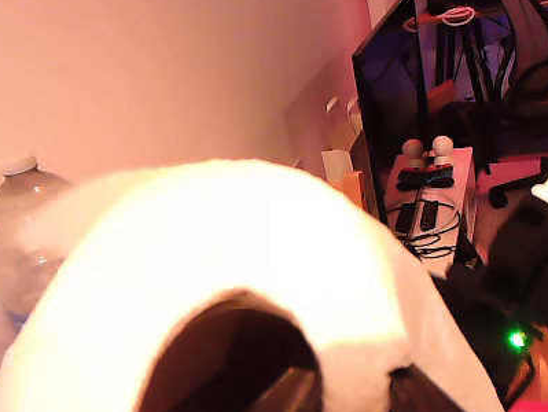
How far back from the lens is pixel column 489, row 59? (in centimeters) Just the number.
252.1
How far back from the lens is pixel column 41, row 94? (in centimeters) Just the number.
85.3
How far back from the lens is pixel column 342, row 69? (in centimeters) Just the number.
199.4
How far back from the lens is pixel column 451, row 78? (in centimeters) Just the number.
256.7
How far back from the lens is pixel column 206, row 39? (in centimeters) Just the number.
124.8
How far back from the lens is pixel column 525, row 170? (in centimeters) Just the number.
229.9
